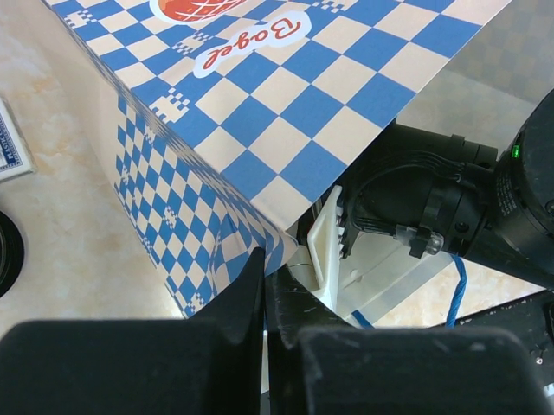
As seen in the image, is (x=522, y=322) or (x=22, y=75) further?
(x=522, y=322)

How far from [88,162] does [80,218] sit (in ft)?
0.167

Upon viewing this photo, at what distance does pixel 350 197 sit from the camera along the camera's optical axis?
17.9 cm

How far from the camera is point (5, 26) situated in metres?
0.317

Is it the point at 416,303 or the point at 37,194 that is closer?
the point at 37,194

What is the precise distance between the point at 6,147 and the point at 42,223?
7.0 cm

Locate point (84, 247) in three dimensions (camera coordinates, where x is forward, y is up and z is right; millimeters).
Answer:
(333, -36, -175)

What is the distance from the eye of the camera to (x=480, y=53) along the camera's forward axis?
1.565 ft

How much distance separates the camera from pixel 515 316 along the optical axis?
1.574 ft

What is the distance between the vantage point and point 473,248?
17.8cm

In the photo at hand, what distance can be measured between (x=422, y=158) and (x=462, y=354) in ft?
0.523

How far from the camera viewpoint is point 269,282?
106mm

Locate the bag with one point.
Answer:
[309, 95]

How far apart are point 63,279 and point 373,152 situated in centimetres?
29.2

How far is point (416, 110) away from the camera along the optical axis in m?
0.442

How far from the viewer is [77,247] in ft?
1.086

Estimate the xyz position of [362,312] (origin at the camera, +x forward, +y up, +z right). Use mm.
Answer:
(236, -66, 53)
